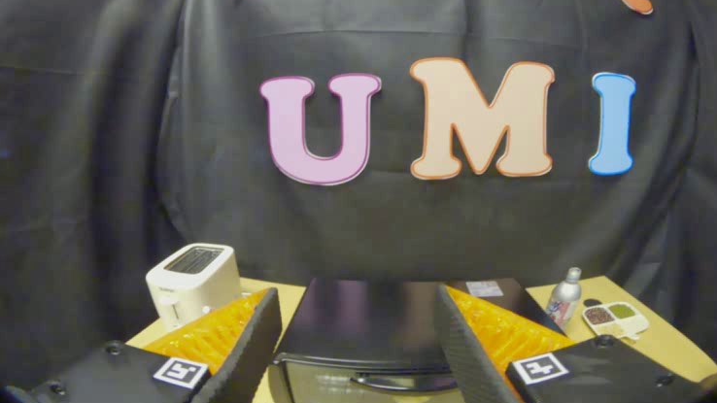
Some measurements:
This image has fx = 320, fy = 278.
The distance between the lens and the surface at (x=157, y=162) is 32.6 in.
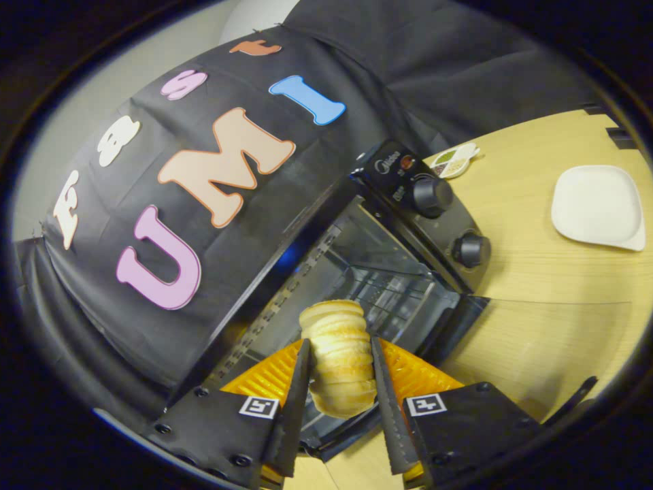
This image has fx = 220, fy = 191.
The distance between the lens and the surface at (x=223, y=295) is 23.7 in.
